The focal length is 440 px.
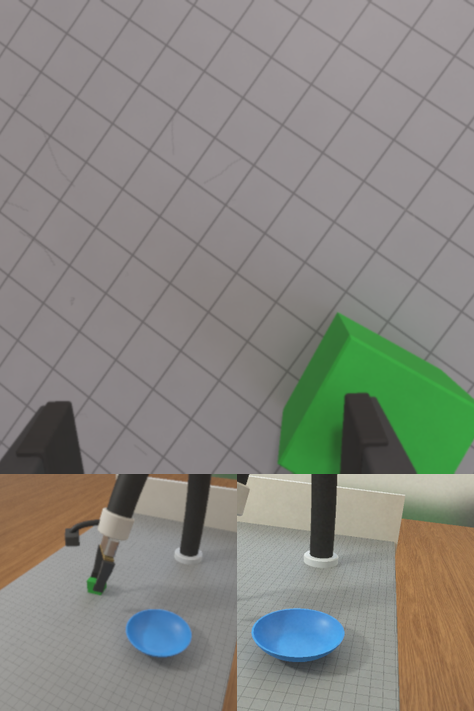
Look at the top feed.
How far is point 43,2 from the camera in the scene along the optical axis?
0.568 feet

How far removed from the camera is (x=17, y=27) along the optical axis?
0.572 feet

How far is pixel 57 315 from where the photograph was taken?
170 millimetres

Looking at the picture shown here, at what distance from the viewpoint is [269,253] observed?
0.159 meters

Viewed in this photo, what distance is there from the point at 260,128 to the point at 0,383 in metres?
0.140

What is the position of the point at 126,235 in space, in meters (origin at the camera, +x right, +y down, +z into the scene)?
(-0.042, -0.001, 0.167)

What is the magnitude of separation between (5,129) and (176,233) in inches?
3.14

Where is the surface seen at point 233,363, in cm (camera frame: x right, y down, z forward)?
(-0.1, 4.7, 16.0)

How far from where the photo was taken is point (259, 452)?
0.159 metres

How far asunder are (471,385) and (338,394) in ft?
0.210

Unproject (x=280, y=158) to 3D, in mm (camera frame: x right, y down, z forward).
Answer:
(16, -29, 159)

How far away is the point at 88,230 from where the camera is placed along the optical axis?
16.9 centimetres

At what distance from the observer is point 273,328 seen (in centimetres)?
15.8

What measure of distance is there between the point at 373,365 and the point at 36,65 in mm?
163

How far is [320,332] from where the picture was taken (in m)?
0.156

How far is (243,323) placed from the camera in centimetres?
16.0
